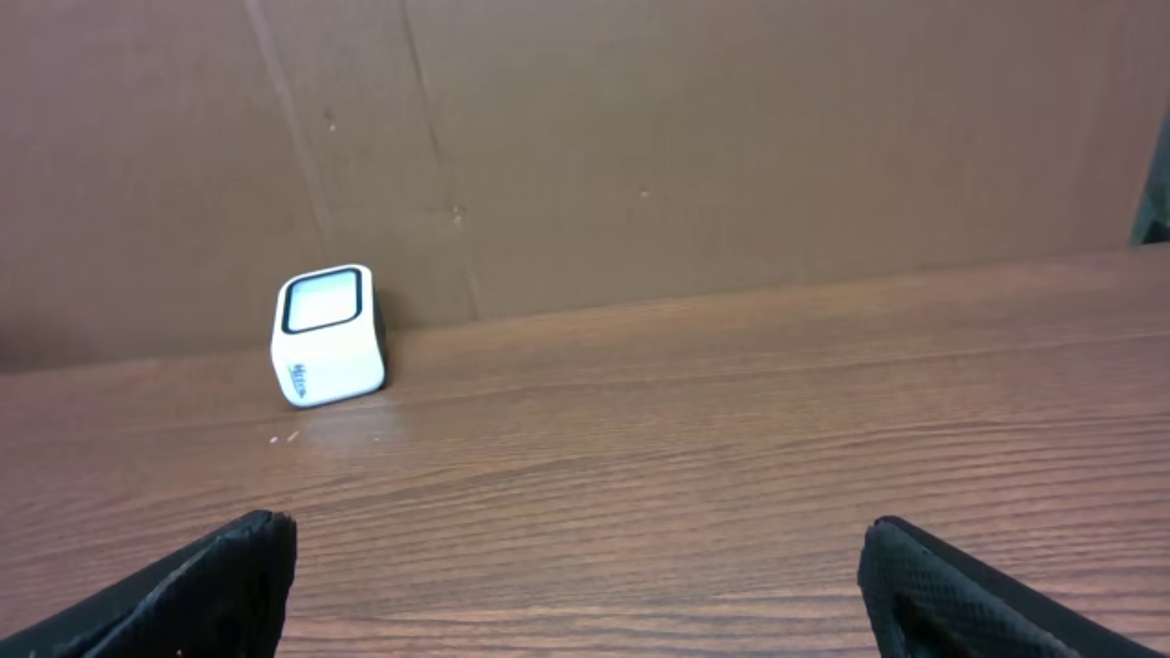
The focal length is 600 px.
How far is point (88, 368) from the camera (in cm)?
70.3
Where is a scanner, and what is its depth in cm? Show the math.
Location: (328, 337)
Opposite edges: (271, 345), (377, 327)
Apparent span = √((377 - 271)² + (345 - 327)²) = 108 px
Actual span ≈ 9.2 cm
Depth = focal length × actual span / apparent span = 600 × 9.2 / 108 = 51.1 cm
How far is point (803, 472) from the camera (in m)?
0.367
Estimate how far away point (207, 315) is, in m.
0.682
